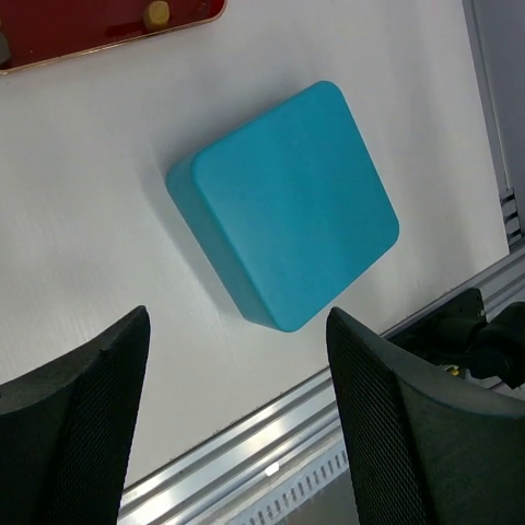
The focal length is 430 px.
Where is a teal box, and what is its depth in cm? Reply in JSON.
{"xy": [283, 202], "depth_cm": 37.9}
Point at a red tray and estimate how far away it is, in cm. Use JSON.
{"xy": [45, 32], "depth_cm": 34.4}
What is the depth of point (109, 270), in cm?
37.6
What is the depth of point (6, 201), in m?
0.336
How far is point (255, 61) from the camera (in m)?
0.440
